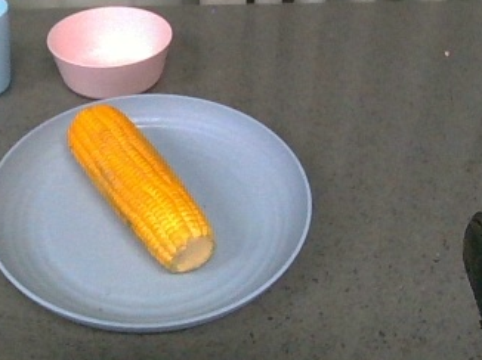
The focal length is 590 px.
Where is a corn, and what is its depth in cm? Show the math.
Position in the image: (113, 151)
Endpoints: (115, 208), (169, 165)
Apparent size = √((169 - 115)² + (208 - 165)²) = 69 px
Physical size ≈ 4.6 cm
Depth = focal length · physical size / apparent size = 590 · 4.6 / 69 = 39.3 cm
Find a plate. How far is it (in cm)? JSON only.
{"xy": [59, 244], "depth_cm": 39.6}
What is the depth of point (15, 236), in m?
0.389
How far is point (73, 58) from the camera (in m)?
0.595
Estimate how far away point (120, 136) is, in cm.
42.2
